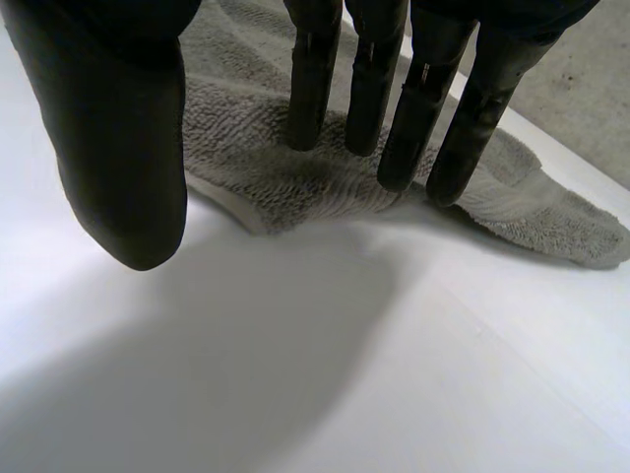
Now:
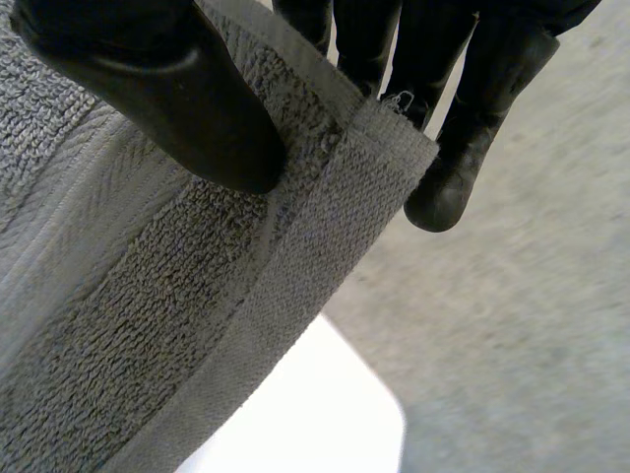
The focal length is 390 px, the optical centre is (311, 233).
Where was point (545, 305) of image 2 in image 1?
out of view
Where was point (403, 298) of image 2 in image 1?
out of view
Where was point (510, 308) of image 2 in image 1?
out of view
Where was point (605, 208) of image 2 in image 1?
out of view
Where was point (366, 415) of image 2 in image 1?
out of view
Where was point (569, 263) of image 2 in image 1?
out of view
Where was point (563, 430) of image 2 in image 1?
out of view
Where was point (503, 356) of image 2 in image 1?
out of view
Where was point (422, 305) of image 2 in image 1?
out of view
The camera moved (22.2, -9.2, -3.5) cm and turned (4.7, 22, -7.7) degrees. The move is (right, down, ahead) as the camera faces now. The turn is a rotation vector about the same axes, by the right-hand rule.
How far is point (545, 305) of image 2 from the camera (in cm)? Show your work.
In image 1: out of view, so can't triangulate
Depth by eye: about 60.7 cm
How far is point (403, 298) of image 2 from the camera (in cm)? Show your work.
In image 1: out of view, so can't triangulate
Depth by eye: about 67.8 cm
